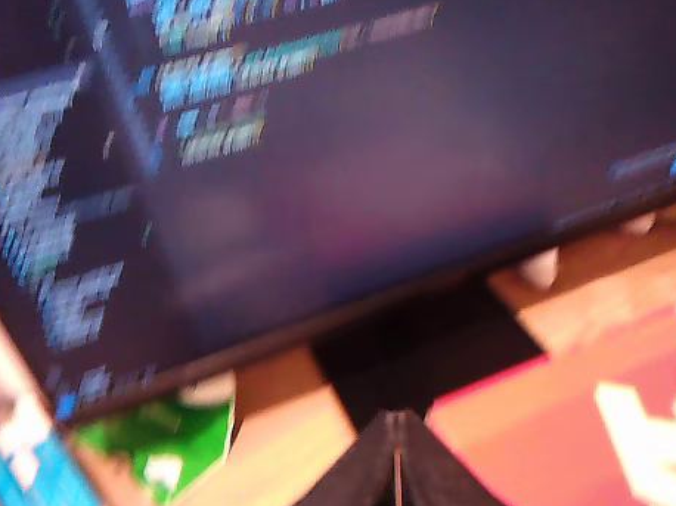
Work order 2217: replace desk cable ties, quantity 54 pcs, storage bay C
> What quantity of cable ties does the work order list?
54 pcs
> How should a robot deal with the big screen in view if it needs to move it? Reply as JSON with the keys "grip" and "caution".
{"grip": "hold it by the stand or the frame edges", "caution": "do not press on the display surface"}
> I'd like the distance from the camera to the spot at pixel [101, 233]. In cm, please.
37.9
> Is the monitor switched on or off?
On
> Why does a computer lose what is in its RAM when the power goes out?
Ordinary RAM is volatile, so it needs constant power to hold its data.
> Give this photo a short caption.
Tilted, blurry view of a desk workspace
